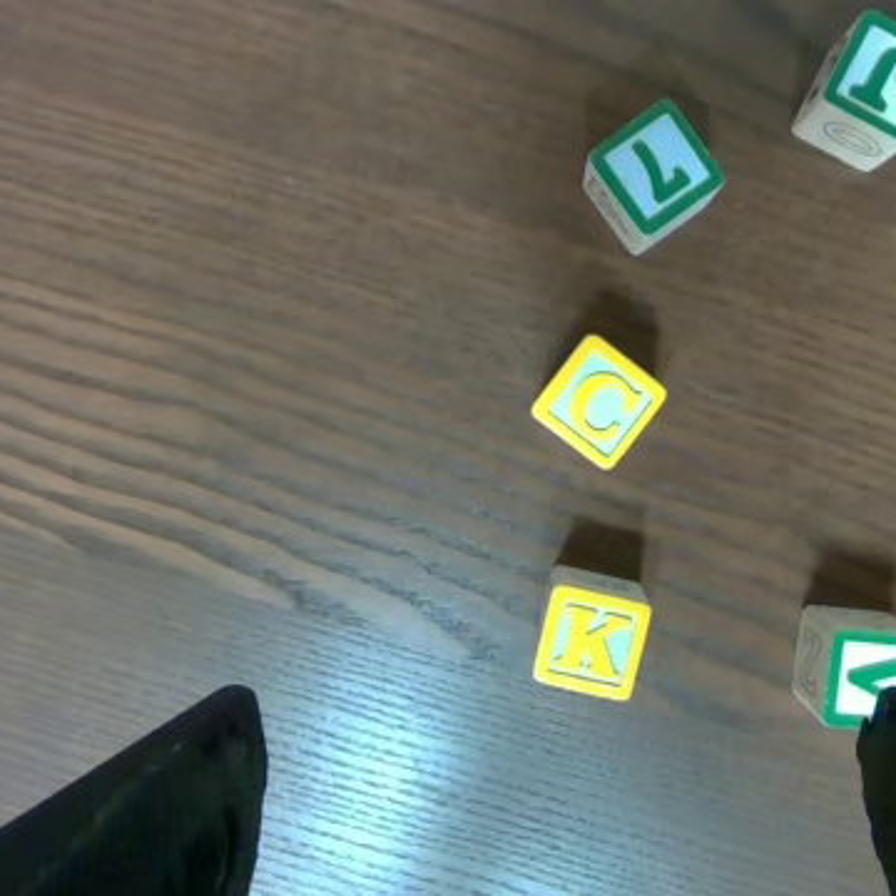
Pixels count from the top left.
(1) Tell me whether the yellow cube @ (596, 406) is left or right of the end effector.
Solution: right
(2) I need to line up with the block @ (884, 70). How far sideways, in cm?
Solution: right 9.6
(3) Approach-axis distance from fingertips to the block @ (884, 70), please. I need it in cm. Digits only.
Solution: 18.9
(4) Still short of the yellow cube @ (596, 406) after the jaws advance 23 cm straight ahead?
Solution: no
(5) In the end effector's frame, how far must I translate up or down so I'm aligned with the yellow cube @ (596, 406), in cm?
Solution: down 2.1
